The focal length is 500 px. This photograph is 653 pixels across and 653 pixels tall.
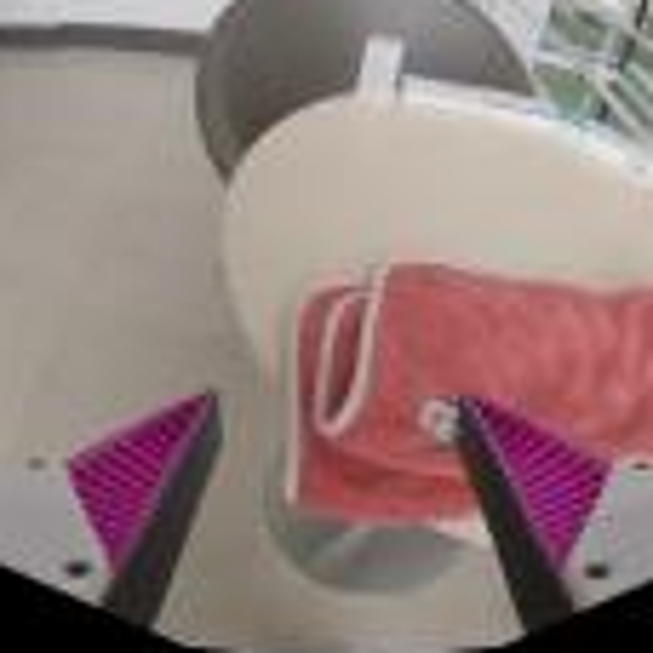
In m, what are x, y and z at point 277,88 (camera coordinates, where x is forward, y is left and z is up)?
(1.018, 0.112, 0.520)

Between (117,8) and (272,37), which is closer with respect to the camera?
(272,37)

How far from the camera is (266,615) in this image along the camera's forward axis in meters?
0.880

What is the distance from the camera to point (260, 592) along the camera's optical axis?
0.909m

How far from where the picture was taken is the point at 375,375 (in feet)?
0.953

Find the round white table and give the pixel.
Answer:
[346,220]

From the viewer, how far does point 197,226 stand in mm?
1497

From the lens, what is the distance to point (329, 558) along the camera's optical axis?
0.951 metres

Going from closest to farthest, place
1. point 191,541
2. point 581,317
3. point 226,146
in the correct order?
point 581,317 < point 226,146 < point 191,541

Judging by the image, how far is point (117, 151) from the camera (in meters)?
1.673

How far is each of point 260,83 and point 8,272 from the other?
92.5cm

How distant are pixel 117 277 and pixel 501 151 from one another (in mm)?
1117

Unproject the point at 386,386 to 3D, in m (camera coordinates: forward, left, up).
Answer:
(0.287, -0.034, -0.035)

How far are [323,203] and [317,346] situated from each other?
16.2 centimetres

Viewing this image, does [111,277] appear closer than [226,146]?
No

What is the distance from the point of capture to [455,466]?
0.265 meters

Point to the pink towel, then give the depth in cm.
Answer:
(541,380), 31.0 cm

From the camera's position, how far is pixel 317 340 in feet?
1.063

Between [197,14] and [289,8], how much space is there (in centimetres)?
148.2
